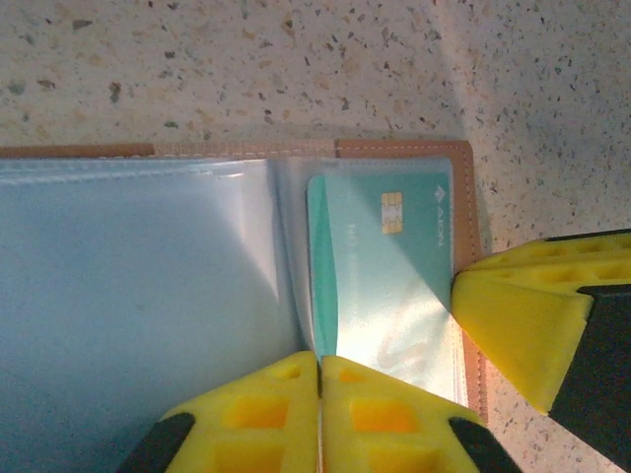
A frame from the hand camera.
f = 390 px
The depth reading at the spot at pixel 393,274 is 10.6 centimeters.
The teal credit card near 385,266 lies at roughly 10.4 centimeters from the camera.
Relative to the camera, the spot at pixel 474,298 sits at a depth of 11.6 centimeters.
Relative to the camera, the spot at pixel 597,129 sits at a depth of 17.5 centimeters.
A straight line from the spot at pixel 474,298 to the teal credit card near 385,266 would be 3.3 centimeters long.
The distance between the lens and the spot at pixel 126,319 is 7.6 centimeters.
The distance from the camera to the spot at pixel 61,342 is 7.1 centimeters.
